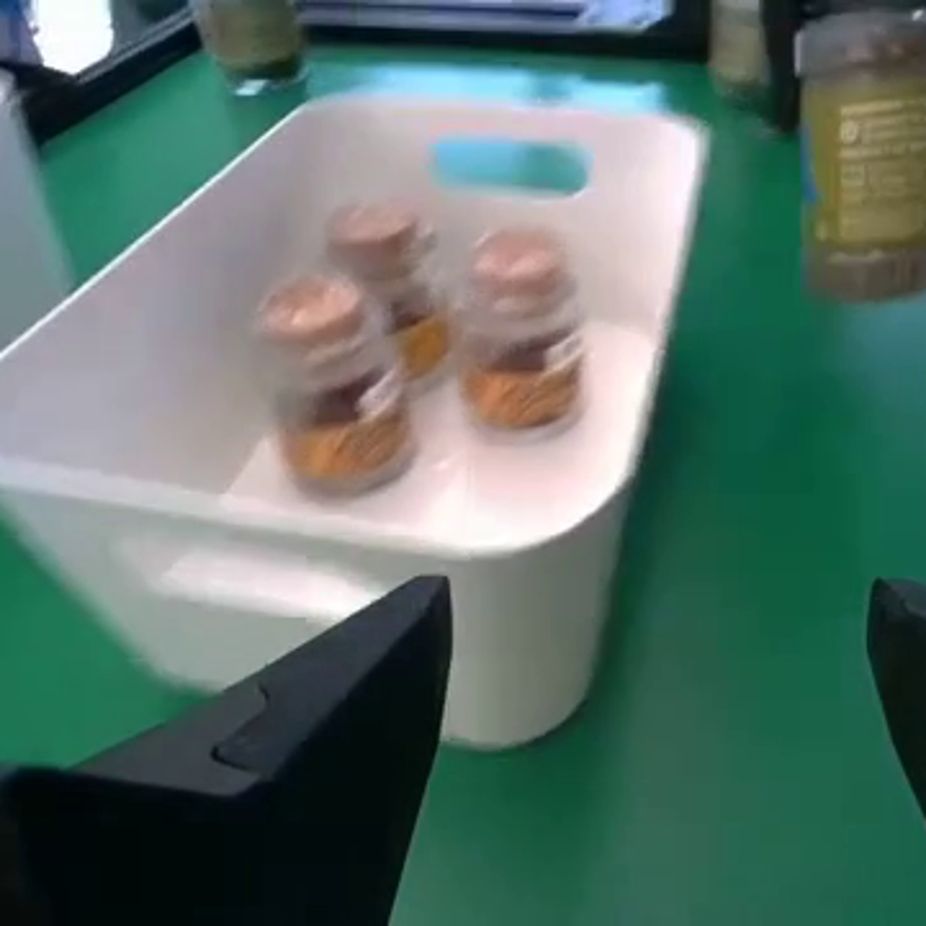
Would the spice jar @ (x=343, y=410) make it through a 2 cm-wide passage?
No.
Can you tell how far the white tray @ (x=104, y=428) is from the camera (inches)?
8.1 in.
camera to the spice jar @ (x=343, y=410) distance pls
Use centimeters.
23.3 cm.
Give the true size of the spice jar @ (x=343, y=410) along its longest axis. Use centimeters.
6.4 cm.
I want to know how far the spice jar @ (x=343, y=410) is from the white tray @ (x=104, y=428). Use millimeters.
60 mm.
